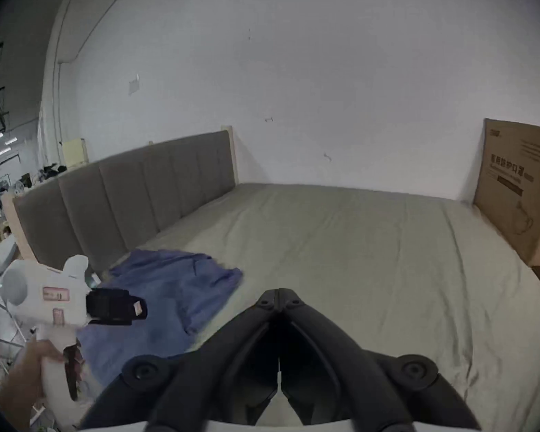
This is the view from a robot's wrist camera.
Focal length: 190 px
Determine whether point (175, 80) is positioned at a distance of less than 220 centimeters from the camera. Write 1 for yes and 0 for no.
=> 1
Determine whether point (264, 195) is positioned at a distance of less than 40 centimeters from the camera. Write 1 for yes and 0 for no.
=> 0
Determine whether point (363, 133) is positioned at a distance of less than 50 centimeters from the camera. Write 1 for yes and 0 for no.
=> 0
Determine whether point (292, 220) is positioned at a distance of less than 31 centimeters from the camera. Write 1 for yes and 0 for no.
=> 0
